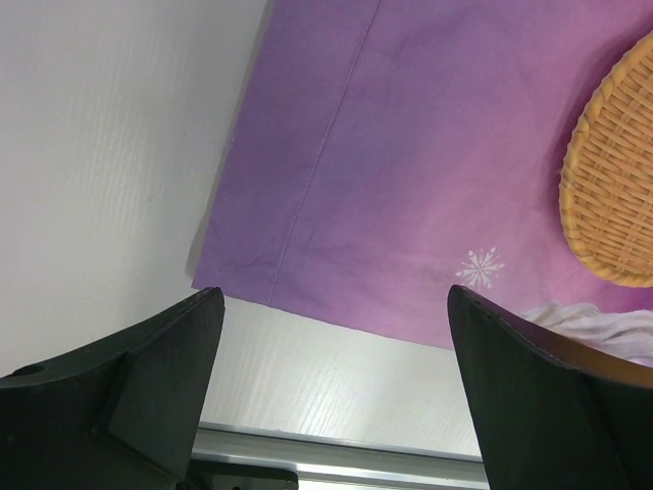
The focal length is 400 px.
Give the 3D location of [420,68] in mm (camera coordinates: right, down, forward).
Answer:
(49, -96, 216)

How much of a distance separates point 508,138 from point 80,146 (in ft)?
0.80

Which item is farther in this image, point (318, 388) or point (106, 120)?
point (318, 388)

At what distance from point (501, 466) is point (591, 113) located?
0.685 feet

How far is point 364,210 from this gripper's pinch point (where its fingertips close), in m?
0.11

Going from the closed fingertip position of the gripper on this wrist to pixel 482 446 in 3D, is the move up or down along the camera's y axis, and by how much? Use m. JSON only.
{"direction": "down", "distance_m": 0.040}

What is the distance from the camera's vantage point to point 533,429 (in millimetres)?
85

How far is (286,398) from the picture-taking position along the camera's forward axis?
29.7 centimetres

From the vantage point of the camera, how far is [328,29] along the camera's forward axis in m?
0.20

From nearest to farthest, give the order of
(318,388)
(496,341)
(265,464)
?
(496,341) → (318,388) → (265,464)

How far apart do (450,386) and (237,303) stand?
0.603ft

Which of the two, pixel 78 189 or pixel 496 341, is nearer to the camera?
pixel 496 341

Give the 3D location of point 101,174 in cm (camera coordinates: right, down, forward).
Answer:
(-12.5, -3.9, 21.5)

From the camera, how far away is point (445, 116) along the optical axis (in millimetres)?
229

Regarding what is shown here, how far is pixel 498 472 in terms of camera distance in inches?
4.07

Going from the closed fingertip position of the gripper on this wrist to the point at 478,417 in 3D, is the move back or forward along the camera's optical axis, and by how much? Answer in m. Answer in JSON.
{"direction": "back", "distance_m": 0.032}

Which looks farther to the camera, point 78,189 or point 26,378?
point 78,189

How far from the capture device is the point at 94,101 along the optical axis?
201 millimetres

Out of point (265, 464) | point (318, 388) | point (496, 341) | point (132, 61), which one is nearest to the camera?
point (496, 341)

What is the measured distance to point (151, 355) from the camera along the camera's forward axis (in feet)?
0.30

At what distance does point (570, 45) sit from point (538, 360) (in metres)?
0.22

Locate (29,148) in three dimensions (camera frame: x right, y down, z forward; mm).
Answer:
(-157, -50, 205)

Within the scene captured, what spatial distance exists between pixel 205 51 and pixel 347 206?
11.3 cm

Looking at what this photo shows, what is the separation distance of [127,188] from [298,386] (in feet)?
0.59

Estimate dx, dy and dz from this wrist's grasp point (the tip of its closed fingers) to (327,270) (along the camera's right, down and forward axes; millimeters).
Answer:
(-4, -4, 108)

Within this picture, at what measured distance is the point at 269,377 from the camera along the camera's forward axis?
0.942 feet

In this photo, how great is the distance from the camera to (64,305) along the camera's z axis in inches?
9.50
